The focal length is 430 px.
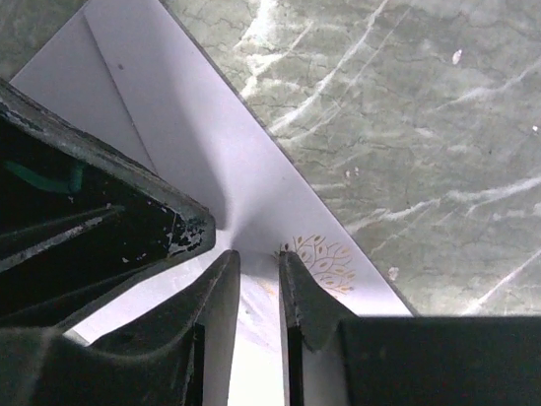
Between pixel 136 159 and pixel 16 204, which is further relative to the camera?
pixel 136 159

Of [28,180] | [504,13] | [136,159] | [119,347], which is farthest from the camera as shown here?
[136,159]

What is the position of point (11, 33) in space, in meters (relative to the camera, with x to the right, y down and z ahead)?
(-0.075, -0.049, 0.124)

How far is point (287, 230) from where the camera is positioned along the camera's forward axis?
14.7 cm

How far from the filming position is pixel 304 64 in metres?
0.125

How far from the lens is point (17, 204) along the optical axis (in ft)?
0.318

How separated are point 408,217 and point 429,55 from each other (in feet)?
0.172

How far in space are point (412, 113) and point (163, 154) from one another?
7.9 cm

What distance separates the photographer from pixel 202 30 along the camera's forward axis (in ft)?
0.399

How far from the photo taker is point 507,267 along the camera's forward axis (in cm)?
15.2

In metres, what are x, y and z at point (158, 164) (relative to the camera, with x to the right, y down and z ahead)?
(-0.036, -0.012, 0.138)

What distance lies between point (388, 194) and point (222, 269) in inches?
2.40

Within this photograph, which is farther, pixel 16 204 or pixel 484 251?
pixel 484 251

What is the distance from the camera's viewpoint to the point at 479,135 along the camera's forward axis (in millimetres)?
132

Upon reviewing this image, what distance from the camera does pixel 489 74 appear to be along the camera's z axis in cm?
12.4

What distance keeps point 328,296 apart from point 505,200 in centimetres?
8.0

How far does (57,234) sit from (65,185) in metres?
0.012

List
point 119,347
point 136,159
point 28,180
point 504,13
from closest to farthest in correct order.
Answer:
point 119,347, point 28,180, point 504,13, point 136,159

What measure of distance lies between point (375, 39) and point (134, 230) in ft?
0.284

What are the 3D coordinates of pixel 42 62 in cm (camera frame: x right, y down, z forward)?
(-6.7, -4.1, 12.6)

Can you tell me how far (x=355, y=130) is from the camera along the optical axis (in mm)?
133

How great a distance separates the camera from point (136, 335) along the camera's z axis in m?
0.075
